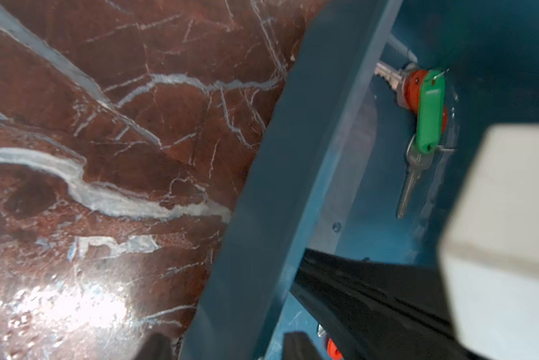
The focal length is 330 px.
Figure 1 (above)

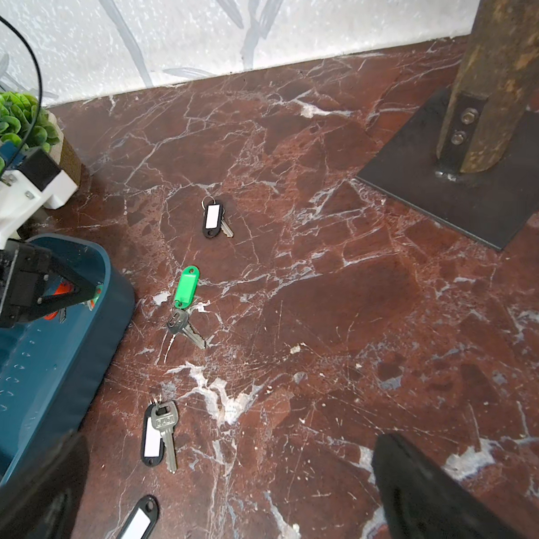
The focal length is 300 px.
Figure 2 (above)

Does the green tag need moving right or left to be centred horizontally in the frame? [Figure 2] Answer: Right.
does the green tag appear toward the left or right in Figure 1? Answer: Right.
